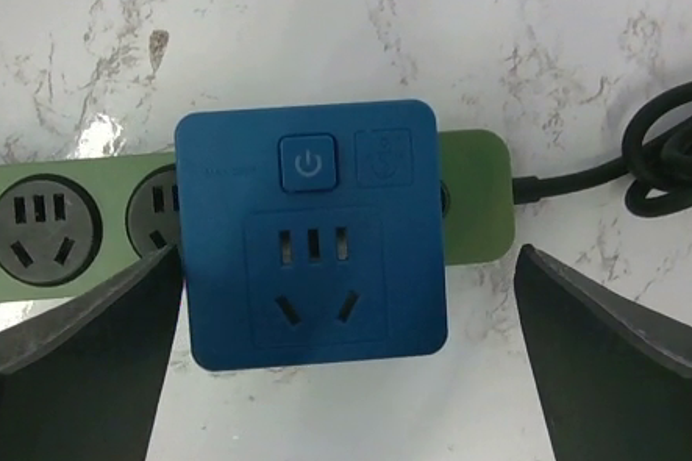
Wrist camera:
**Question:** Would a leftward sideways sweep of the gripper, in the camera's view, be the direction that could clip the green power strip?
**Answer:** yes

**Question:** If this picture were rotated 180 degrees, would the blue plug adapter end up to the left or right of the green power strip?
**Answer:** left

